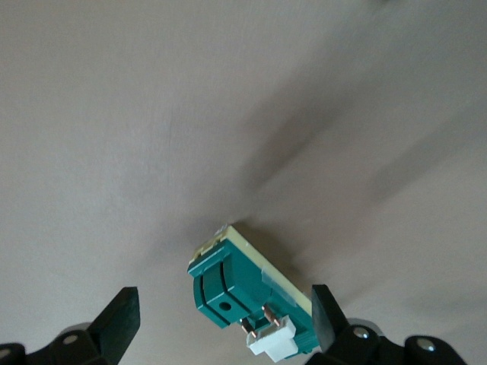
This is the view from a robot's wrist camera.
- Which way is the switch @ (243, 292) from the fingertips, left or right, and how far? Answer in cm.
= right by 1.0
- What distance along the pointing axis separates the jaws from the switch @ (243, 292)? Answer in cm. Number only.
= 3.1
